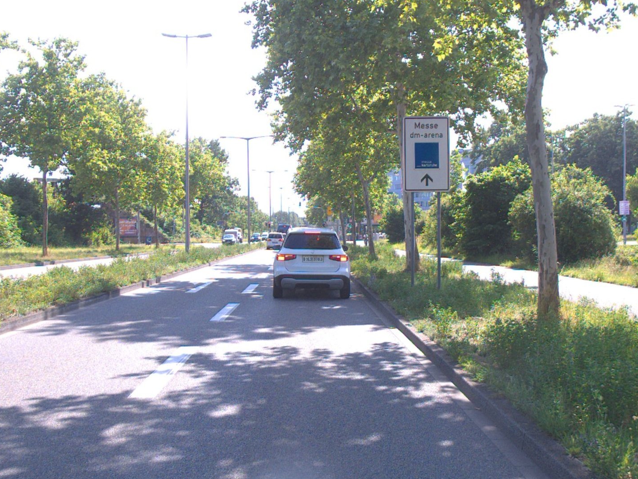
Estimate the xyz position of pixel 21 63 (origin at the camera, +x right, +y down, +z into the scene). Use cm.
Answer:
(-1596, -898, 3856)

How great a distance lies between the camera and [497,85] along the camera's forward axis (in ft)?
75.9

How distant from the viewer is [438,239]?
51801mm

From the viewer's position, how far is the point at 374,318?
1320 centimetres

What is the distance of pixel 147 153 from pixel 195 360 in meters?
47.1

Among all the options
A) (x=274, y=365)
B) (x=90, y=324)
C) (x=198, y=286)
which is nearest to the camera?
(x=274, y=365)

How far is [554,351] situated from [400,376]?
182cm

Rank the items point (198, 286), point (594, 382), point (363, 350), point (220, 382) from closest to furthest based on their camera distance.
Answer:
point (594, 382) < point (220, 382) < point (363, 350) < point (198, 286)

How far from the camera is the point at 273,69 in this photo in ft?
76.5

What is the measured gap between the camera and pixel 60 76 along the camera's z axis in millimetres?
37509

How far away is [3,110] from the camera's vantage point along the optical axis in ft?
125

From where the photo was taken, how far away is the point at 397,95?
22.5m

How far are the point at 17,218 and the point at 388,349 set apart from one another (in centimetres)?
6169

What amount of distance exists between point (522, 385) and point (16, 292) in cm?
1067

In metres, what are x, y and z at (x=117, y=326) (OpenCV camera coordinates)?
(-3.30, 1.36, 11.83)

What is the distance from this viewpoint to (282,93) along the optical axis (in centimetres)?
2534

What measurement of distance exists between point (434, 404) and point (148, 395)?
2.61 meters

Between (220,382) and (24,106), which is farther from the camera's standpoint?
(24,106)

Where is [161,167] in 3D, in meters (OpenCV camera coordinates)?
(-12.18, -5.28, 55.91)

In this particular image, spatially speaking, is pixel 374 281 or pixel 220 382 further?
pixel 374 281

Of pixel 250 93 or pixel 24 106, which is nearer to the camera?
pixel 250 93

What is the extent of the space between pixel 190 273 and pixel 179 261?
1721 mm

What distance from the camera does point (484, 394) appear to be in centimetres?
641
